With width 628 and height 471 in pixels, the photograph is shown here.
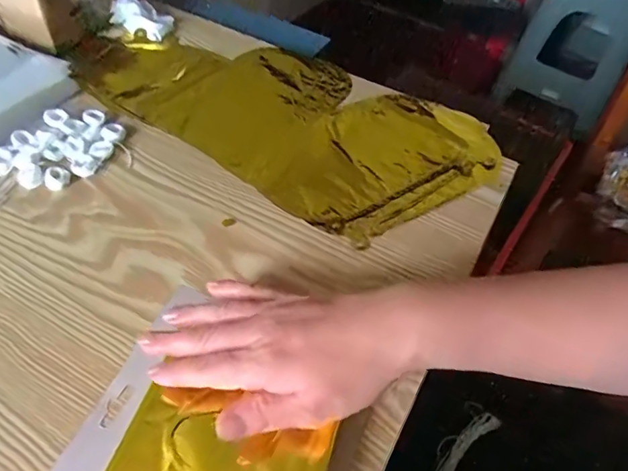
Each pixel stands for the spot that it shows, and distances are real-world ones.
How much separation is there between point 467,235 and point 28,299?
0.353 meters

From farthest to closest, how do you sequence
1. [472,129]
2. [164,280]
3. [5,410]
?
[472,129], [164,280], [5,410]

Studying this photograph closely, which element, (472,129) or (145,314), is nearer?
(145,314)

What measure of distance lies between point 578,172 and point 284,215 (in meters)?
0.654

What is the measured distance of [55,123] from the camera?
47.3 cm

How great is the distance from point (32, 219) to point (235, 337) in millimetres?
235

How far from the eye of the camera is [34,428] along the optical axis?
1.020ft

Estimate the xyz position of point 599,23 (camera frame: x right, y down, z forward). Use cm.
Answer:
(97.8, -72.8, 168.0)

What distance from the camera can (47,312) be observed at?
1.175 ft

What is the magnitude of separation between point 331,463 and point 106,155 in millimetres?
332

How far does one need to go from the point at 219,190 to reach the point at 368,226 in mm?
138

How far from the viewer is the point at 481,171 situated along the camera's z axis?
47.4cm

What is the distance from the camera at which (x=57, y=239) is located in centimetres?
39.8

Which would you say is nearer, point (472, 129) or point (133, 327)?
point (133, 327)

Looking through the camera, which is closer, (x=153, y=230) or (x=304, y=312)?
(x=304, y=312)

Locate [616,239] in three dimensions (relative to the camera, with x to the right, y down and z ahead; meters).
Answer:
(0.475, 0.006, 0.771)

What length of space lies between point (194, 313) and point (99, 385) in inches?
3.15

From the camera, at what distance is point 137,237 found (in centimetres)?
40.3

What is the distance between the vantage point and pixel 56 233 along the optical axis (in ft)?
1.316

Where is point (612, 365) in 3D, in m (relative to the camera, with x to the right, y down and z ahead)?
(0.178, 0.077, 0.292)

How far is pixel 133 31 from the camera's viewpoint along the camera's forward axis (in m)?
0.588

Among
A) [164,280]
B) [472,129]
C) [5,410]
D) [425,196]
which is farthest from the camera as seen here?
[472,129]

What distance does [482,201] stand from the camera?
447mm
